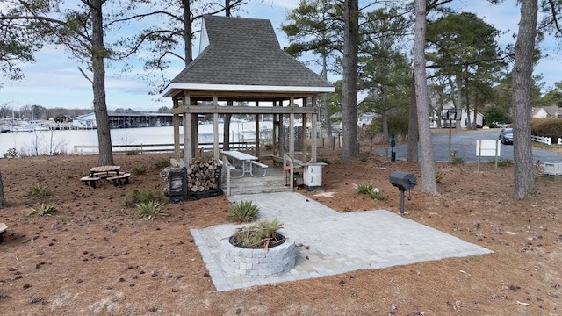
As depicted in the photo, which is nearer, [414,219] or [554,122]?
[414,219]

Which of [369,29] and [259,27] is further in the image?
[369,29]

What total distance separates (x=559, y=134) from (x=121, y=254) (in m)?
31.0

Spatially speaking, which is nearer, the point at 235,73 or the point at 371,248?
the point at 371,248

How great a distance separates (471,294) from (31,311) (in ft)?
14.9

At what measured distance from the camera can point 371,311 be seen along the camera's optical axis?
3646 mm

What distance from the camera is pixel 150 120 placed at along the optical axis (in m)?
72.1

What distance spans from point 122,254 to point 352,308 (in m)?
3.33

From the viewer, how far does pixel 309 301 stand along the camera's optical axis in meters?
3.80

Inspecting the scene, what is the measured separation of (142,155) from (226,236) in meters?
14.1

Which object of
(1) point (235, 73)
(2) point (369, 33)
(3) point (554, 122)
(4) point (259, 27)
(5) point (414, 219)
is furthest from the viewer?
(3) point (554, 122)

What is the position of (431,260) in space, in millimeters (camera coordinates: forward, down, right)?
(4879, 1350, 1987)

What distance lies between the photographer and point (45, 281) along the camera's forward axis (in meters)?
4.30

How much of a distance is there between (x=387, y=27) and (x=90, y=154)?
1654cm

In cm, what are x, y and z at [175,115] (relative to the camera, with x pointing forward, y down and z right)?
(1105, -127, -316)

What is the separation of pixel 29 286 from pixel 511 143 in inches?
1096

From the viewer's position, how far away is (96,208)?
7891mm

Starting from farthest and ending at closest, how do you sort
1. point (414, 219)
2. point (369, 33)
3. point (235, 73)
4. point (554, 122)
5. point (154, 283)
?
point (554, 122) → point (369, 33) → point (235, 73) → point (414, 219) → point (154, 283)

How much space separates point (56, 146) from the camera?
20.9 metres

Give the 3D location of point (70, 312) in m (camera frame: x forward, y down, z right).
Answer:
(3.59, 1.50, -2.04)

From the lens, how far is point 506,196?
8742 millimetres

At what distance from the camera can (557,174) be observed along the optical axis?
1031cm

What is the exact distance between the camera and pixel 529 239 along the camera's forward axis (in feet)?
19.3
